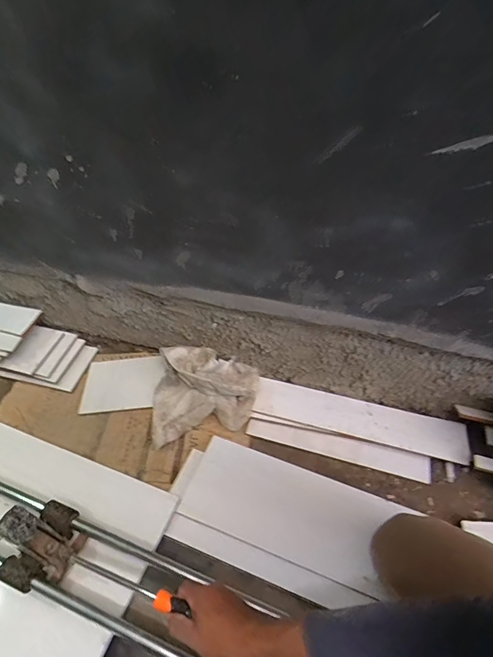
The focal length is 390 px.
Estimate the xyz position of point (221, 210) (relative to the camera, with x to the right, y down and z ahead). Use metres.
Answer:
(-0.043, -0.201, 0.666)

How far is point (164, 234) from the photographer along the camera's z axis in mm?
730

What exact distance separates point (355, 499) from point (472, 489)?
263 mm

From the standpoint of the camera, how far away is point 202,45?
0.503m

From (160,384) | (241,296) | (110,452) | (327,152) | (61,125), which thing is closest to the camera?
(327,152)

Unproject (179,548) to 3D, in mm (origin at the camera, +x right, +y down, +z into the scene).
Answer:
(-124, 410, 730)

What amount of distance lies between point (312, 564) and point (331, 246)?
0.573 meters

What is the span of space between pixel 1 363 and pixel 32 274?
0.250 meters

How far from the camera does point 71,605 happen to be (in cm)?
60.4

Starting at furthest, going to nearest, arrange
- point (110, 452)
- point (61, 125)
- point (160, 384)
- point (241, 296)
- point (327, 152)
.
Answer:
point (160, 384)
point (110, 452)
point (241, 296)
point (61, 125)
point (327, 152)

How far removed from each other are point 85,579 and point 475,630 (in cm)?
59.2

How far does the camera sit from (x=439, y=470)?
85.9 cm

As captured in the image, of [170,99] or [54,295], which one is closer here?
[170,99]

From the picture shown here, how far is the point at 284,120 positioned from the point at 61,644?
0.858m

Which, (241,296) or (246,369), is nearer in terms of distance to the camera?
(241,296)

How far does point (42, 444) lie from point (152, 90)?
721mm

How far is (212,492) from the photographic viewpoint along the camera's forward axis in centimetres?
80.5

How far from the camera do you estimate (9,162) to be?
71.9 cm

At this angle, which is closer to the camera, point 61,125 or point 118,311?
point 61,125

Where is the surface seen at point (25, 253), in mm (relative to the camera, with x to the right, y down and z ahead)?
(-503, -169, 890)

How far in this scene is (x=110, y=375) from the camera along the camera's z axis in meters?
1.025

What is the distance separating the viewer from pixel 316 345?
0.866 m

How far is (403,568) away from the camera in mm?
625
